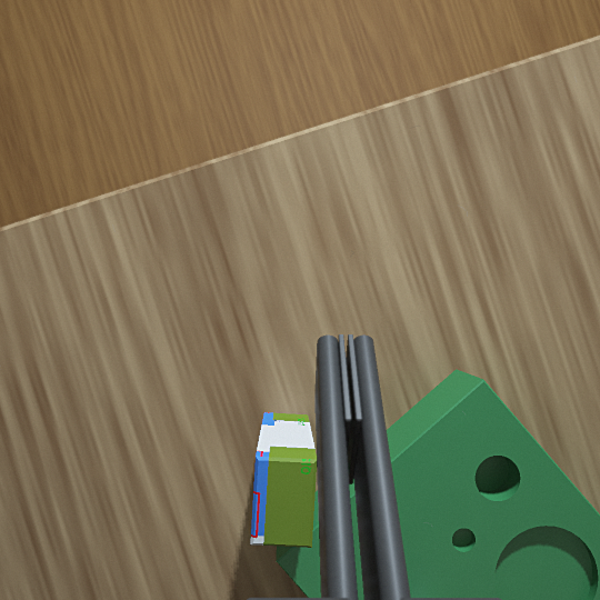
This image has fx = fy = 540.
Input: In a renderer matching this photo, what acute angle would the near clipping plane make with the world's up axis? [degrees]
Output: 88 deg
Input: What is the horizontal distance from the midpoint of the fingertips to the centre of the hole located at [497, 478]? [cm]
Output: 7.0 centimetres
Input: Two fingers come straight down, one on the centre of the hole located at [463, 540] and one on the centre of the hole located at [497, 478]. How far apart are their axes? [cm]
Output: 2.3 centimetres
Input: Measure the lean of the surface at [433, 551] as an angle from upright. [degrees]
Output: 90 deg
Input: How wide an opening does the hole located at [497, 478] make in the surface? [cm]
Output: 1.5 centimetres
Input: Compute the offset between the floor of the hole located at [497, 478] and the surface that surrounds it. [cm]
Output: 0.9 centimetres
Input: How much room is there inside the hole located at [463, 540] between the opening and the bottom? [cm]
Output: 0.3 centimetres
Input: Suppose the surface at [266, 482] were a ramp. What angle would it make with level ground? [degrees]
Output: 0 deg
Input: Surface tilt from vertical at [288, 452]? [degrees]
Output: 1 deg
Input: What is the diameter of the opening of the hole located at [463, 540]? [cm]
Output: 0.8 centimetres
